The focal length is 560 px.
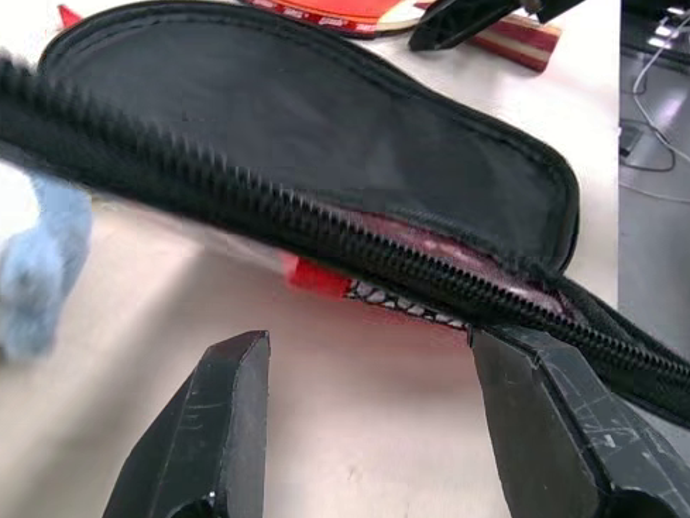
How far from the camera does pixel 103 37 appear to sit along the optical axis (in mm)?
249

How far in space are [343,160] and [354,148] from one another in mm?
13

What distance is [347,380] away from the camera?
0.172 metres

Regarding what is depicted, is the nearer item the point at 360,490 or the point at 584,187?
the point at 360,490

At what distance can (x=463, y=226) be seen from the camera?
0.223 meters

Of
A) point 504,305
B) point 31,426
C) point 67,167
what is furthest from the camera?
point 31,426

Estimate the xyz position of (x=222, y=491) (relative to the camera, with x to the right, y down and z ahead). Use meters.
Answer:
(-0.014, 0.026, 0.060)

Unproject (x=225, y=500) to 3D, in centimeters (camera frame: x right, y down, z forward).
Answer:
(-1.3, 2.7, 6.0)

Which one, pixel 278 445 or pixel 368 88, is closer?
pixel 278 445

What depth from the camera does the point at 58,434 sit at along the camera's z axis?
139mm

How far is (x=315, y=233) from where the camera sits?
0.087 metres

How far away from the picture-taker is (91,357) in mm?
156

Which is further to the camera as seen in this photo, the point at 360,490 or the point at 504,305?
the point at 360,490

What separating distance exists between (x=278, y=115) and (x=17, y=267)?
15.6 centimetres

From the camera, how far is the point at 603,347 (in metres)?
0.106

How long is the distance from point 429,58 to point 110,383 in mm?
264

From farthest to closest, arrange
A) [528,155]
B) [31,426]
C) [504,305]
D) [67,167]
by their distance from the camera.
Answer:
1. [528,155]
2. [31,426]
3. [504,305]
4. [67,167]

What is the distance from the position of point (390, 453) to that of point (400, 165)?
0.419 ft

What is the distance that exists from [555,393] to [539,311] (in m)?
0.034

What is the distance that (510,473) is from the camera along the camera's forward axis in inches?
3.41

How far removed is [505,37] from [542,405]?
32.4 cm

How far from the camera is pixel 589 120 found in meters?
0.324

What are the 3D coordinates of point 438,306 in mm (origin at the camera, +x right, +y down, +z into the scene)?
(17, 9, 102)
